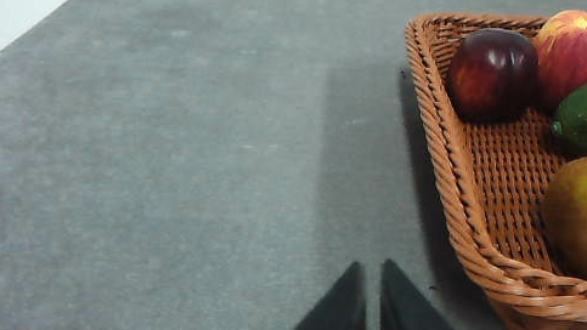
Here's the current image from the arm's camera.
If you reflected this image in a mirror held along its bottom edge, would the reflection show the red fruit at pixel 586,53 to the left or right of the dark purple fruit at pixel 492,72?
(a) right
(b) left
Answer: (a)
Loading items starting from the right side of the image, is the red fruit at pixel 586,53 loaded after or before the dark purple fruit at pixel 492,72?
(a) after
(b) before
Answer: (b)
